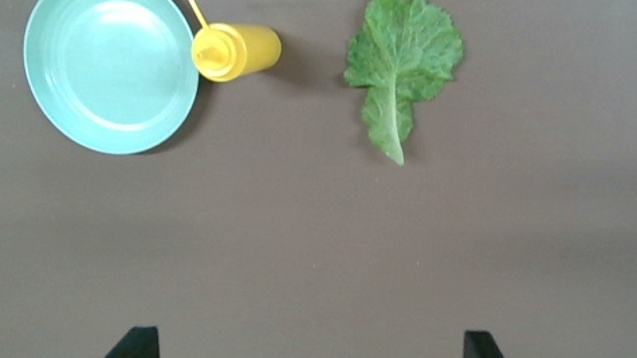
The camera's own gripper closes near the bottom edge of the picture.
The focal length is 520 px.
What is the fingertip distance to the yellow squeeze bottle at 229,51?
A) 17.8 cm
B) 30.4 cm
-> B)
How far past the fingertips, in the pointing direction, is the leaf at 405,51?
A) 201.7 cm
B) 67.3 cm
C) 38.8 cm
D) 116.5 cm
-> C)
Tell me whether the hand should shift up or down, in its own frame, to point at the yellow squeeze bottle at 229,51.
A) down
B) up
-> B)
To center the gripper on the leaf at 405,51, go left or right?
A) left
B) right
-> B)
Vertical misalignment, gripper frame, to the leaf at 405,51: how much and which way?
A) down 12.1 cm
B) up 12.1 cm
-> B)
